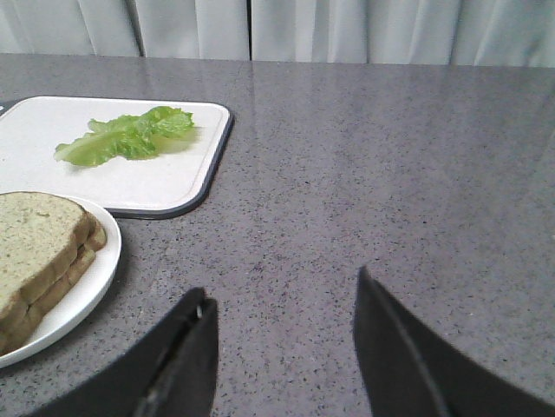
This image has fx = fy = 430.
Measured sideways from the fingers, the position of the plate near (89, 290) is fifteen centimetres left.
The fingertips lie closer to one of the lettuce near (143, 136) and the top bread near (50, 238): the top bread.
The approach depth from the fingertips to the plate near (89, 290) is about nineteen centimetres.
